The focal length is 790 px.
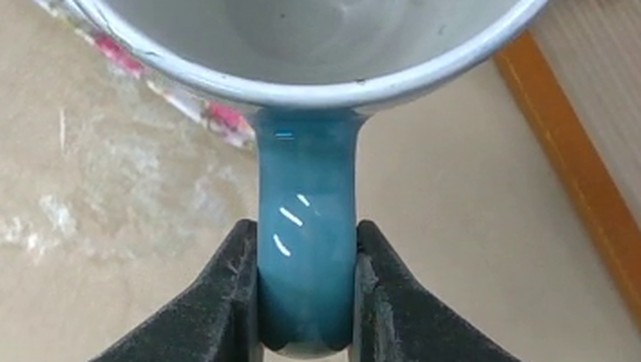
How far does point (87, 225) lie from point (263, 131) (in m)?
0.250

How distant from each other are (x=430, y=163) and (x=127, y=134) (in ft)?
0.458

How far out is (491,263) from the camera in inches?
14.12

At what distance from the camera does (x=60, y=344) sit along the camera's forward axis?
0.339 metres

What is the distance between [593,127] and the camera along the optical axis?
0.373 m

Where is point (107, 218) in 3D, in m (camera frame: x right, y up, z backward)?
(-0.095, -0.016, -0.351)

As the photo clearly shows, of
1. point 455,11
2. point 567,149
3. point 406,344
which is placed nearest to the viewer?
point 406,344

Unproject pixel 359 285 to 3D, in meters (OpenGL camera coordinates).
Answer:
(0.005, -0.015, -0.111)

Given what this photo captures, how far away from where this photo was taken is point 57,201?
35.1 centimetres

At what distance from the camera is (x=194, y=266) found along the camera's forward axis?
349mm

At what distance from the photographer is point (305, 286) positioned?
108 mm

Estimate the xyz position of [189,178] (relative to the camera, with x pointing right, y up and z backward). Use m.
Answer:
(-0.060, 0.001, -0.357)

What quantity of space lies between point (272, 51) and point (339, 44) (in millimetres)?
14

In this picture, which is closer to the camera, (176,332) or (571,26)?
(176,332)

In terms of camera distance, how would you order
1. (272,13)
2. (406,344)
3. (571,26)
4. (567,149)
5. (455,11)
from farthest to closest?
(571,26)
(567,149)
(272,13)
(455,11)
(406,344)

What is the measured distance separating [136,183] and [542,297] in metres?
0.190

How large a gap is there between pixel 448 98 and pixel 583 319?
118 mm

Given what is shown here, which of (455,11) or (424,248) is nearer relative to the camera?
(455,11)

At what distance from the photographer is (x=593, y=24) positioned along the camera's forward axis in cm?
38.3

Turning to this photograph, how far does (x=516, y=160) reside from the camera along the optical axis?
1.210 feet

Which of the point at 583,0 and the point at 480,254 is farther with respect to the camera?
the point at 583,0

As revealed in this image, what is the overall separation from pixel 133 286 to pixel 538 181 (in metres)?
0.191

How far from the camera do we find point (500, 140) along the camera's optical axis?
1.214 ft
